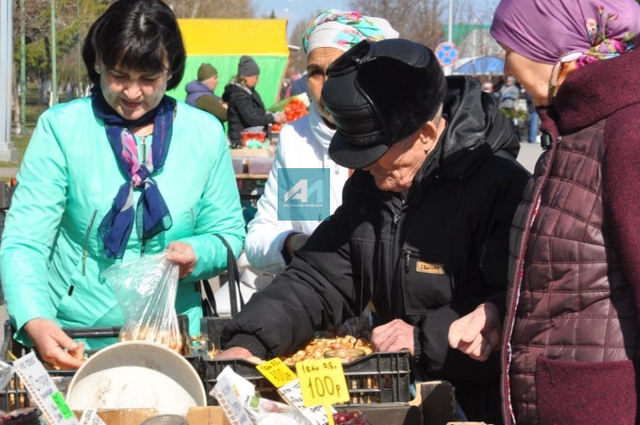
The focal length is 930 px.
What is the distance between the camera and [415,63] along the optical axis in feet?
8.73

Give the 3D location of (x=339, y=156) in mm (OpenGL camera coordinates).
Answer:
(58, 164, -2737)

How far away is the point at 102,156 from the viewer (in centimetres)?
318

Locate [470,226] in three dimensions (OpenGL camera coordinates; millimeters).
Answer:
(447, -41, -2758)

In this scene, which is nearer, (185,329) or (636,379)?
(636,379)

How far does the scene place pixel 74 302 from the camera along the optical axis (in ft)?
10.5

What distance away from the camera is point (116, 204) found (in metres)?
3.14

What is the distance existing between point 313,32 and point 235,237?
3.06 feet

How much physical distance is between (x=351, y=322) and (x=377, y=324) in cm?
18

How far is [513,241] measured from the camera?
2.42 meters

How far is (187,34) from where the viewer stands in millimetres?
25815

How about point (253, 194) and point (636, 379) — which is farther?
point (253, 194)

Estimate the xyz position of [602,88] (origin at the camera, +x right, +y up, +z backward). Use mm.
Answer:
(682, 300, -2241)

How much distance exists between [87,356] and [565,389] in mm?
1507

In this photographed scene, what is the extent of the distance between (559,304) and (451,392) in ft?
1.45

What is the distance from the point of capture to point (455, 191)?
2.79 m

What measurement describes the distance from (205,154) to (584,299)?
5.10ft

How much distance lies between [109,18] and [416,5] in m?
30.8

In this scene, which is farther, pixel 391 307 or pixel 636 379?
pixel 391 307

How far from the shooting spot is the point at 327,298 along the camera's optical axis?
3091 mm

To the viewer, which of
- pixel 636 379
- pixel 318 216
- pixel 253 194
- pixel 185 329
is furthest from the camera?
pixel 253 194

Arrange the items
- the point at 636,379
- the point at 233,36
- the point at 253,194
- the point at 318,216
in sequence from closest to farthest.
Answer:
the point at 636,379, the point at 318,216, the point at 253,194, the point at 233,36

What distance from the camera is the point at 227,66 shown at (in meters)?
25.2
